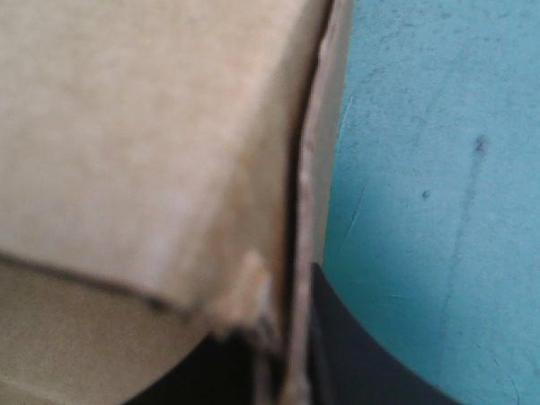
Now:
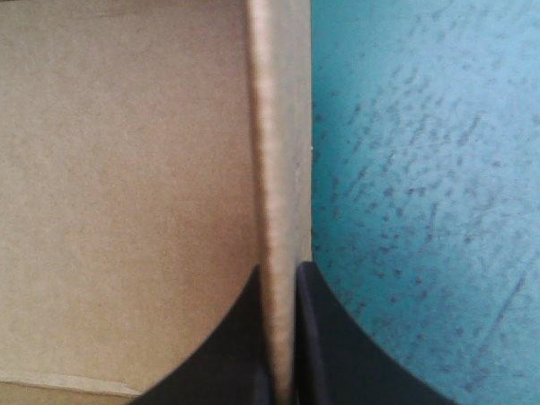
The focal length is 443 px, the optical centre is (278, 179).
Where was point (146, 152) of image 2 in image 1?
out of view
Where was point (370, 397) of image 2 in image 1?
on the gripper
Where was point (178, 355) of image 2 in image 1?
out of view
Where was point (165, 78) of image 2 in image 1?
out of view
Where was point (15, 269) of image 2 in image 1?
out of view
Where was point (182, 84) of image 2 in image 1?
out of view
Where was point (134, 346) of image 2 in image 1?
out of view
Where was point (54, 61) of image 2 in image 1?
out of view
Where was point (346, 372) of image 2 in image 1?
on the gripper
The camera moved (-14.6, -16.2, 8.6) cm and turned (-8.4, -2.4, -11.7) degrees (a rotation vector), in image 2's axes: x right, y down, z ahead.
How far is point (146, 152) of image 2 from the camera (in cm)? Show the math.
Match in image 1: out of view, so can't triangulate
Depth ≈ 18.3 cm
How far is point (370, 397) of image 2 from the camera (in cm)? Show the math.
Match in image 1: it moves with the camera, so can't triangulate
Depth ≈ 6.3 cm
